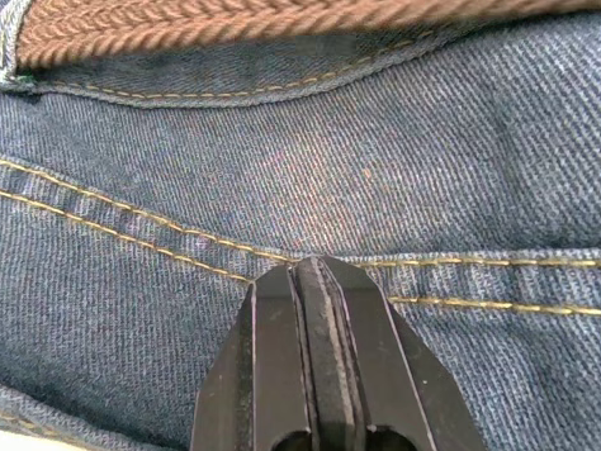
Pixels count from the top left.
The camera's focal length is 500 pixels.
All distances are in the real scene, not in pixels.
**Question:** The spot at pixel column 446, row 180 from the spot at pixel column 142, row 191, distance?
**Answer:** 64 millimeters

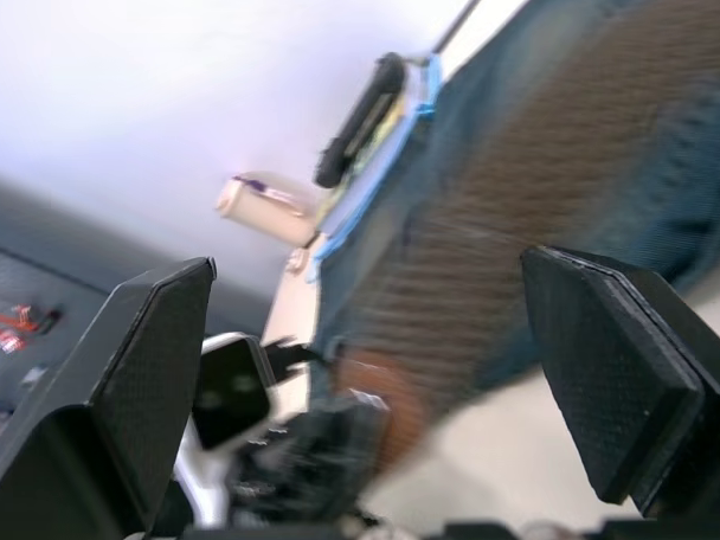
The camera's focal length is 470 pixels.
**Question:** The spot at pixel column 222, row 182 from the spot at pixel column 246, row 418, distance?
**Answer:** 777 millimeters

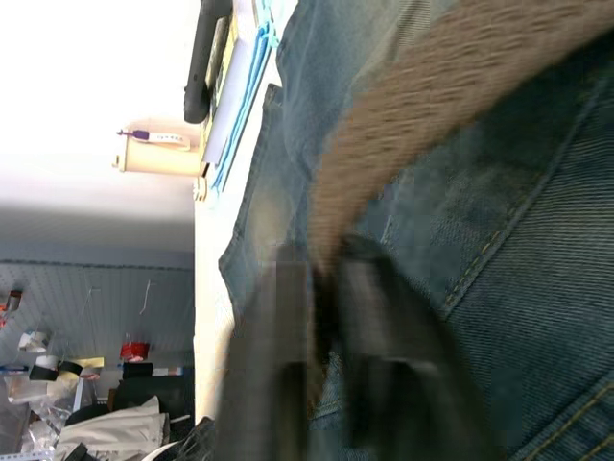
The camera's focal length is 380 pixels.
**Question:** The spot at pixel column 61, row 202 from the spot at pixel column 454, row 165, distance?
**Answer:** 1060 millimeters

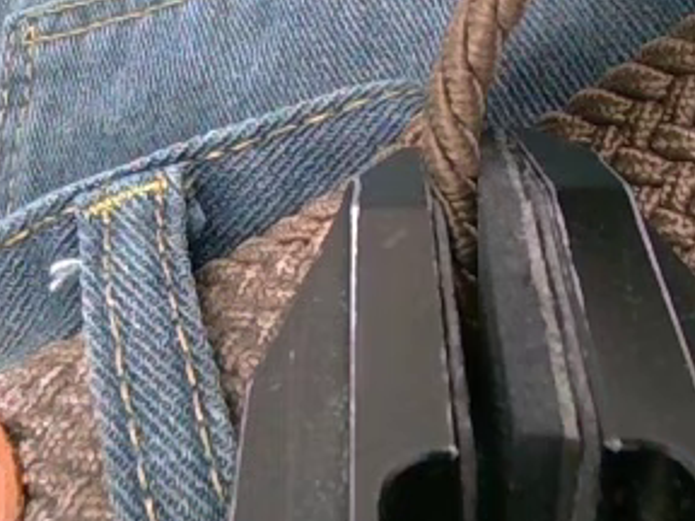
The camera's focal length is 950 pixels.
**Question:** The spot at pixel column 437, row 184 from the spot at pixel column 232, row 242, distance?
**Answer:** 43 millimeters

